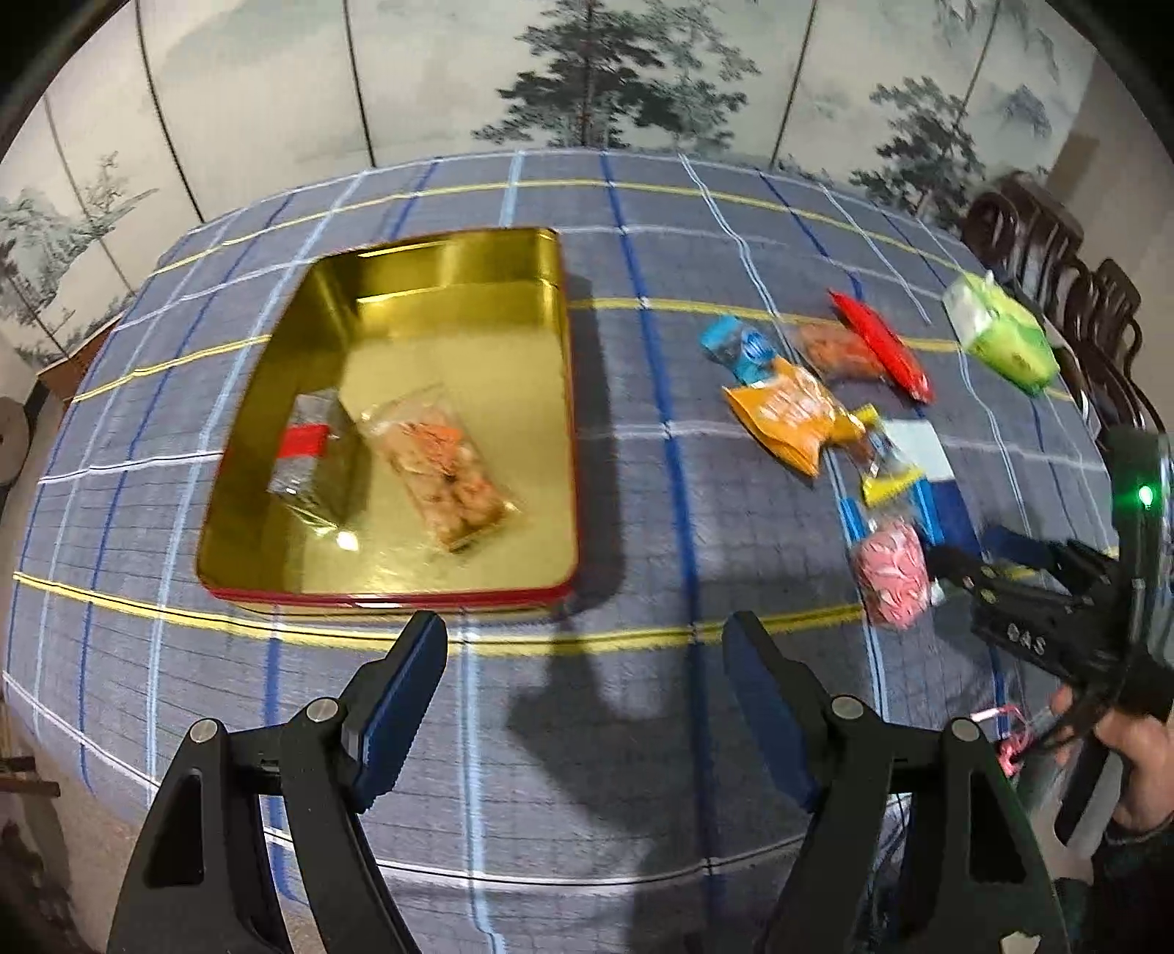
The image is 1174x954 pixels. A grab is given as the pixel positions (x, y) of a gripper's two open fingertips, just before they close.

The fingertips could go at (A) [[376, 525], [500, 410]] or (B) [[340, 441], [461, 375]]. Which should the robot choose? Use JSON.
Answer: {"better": "A", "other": "slips"}

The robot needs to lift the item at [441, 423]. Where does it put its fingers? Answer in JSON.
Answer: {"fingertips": [[377, 488], [486, 427]]}

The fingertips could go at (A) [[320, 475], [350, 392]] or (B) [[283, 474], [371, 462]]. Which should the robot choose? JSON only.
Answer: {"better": "B", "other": "finger_hits_object"}

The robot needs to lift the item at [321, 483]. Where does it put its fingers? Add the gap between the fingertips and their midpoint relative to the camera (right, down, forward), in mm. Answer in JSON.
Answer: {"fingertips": [[313, 539], [351, 404]], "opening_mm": 83, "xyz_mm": [-134, -17, 212]}

